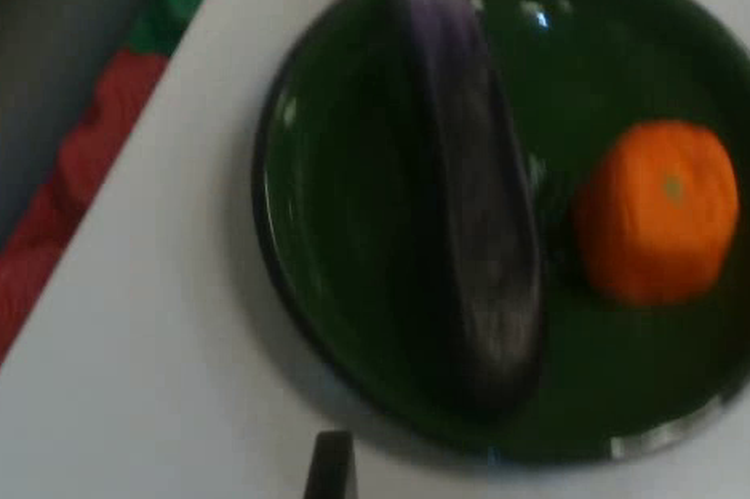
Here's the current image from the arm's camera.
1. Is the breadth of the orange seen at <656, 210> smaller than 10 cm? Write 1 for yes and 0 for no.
1
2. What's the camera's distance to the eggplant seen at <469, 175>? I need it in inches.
Approx. 14.5 in
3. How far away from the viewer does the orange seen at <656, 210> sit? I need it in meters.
Approx. 0.369 m
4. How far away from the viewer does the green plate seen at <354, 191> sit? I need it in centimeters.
Approx. 40.3 cm
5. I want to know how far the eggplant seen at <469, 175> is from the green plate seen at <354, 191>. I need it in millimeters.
Approx. 58 mm
